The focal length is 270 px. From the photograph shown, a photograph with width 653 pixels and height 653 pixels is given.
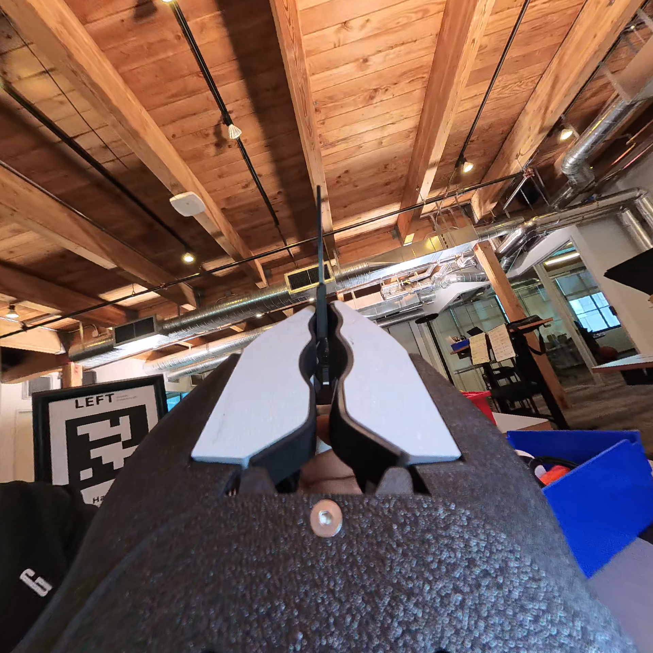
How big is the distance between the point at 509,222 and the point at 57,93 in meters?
4.978

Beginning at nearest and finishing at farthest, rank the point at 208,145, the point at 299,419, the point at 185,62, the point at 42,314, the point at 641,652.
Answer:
1. the point at 299,419
2. the point at 641,652
3. the point at 185,62
4. the point at 208,145
5. the point at 42,314

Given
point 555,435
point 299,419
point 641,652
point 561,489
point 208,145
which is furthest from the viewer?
point 208,145

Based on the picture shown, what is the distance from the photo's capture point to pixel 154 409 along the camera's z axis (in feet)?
2.363

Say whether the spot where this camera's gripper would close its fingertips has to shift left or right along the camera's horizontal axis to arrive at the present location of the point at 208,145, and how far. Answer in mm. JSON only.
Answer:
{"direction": "left", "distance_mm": 1074}

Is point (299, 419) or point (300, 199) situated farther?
point (300, 199)

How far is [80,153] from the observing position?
7.208 ft

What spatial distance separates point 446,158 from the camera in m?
3.471

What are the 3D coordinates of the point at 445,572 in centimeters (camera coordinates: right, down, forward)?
(1.9, 3.9, 4.3)

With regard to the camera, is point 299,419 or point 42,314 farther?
point 42,314

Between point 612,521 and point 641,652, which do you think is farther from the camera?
point 612,521

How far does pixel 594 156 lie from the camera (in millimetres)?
3648

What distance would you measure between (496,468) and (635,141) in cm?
489.7

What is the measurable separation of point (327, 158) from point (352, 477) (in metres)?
3.348

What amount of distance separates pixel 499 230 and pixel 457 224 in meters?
0.661

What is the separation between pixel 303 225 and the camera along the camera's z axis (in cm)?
386.2

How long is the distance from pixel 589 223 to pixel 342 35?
177.16 inches

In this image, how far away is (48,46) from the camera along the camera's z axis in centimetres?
144.2

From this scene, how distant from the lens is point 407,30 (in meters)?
2.097

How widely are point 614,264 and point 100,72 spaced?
6.109m

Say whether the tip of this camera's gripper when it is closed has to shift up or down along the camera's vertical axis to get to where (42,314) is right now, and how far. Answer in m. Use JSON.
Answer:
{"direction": "up", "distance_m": 0.158}

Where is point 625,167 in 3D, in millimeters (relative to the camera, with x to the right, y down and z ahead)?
(3906, -2074, 3582)

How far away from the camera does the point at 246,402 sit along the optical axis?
0.252ft

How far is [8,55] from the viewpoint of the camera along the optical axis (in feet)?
5.427

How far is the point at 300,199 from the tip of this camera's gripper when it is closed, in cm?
361.2

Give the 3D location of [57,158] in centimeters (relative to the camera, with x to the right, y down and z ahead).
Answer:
(-222.9, -139.2, 227.2)

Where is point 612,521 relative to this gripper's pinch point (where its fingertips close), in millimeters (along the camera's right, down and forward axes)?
(342, 242, 184)
